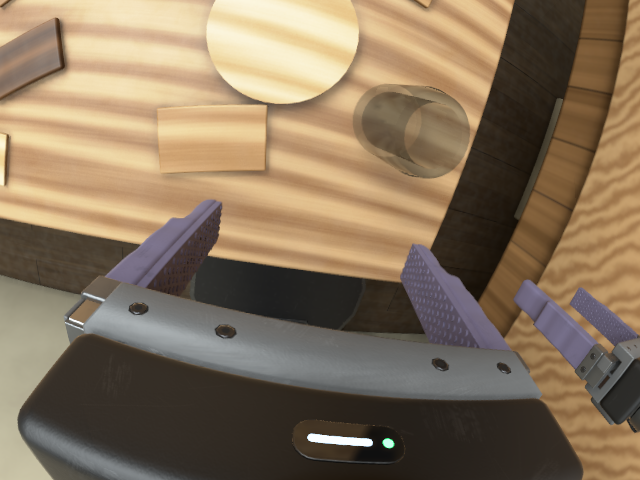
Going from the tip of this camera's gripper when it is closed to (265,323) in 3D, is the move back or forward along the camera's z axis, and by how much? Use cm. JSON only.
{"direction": "back", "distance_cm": 11.4}

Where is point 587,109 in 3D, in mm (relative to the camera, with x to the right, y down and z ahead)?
(595, -290, 514)

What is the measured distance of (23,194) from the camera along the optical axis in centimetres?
32.0

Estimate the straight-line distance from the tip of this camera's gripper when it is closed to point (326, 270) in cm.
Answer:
29.0

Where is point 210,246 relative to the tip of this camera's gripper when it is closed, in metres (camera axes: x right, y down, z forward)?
(-0.055, 0.002, -0.020)

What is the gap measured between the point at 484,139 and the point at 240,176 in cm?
119.8

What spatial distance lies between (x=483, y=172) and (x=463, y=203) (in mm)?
167

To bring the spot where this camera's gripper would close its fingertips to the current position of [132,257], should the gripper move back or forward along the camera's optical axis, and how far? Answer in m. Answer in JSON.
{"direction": "back", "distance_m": 0.086}

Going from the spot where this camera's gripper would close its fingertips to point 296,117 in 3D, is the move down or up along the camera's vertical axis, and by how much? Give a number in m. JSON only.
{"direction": "up", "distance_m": 0.145}

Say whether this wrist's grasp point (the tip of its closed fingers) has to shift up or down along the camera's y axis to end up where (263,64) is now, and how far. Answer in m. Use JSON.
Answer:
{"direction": "up", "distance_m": 0.193}

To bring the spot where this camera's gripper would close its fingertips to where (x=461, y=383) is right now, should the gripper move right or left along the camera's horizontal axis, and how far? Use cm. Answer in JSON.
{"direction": "right", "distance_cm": 3.5}

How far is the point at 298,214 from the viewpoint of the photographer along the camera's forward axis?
0.42 meters

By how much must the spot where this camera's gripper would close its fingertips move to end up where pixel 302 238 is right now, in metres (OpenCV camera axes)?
(-0.021, -0.003, 0.255)

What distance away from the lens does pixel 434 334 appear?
0.445 feet

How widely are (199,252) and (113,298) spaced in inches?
3.28

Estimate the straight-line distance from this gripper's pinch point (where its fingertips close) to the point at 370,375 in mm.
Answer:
126

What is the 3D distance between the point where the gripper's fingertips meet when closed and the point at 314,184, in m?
0.23

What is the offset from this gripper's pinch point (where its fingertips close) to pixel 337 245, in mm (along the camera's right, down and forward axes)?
(27, 7, 271)

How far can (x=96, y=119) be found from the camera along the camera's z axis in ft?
1.02

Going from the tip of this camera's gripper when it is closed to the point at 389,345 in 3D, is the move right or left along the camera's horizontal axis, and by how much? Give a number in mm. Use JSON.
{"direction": "right", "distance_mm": 19}
